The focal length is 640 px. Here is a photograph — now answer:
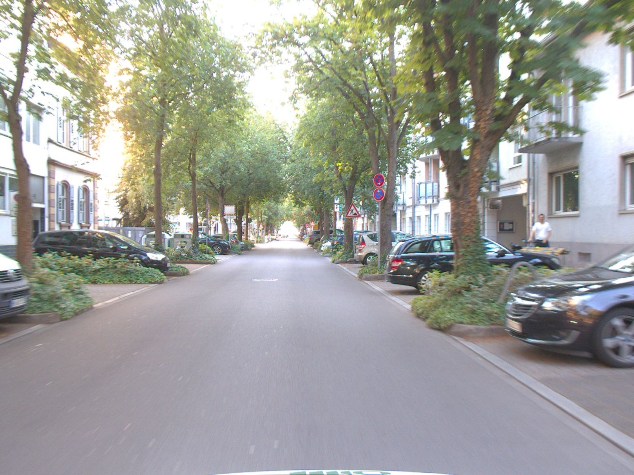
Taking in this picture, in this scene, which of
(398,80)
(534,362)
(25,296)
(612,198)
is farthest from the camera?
(612,198)

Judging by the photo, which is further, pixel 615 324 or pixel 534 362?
pixel 534 362

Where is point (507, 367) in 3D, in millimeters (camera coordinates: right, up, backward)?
(2182, -1431, -7398)

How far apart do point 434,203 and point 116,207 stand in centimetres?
4245

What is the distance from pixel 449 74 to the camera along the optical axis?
11.1 meters

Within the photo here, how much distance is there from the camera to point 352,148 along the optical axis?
32.7 metres

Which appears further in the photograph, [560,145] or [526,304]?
[560,145]

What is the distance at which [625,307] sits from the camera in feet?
23.6

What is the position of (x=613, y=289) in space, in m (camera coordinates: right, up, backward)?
(3.34, -0.55, -7.28)

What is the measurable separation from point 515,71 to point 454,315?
373cm

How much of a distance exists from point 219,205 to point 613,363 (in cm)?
4515

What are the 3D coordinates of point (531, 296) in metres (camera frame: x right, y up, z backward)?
(2.63, -0.69, -7.90)

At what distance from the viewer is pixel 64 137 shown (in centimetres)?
3077

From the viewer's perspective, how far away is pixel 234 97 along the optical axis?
22.3 metres

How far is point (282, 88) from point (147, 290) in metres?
7.51

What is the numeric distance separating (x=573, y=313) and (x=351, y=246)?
2707cm

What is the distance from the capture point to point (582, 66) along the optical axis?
8.24 metres

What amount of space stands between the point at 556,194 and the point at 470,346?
15637 millimetres

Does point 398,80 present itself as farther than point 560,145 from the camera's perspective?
No

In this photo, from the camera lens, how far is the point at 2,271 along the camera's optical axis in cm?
949

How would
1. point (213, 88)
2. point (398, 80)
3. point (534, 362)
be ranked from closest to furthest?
point (534, 362) → point (398, 80) → point (213, 88)

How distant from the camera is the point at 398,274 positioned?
16260mm

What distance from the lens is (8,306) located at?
9348mm
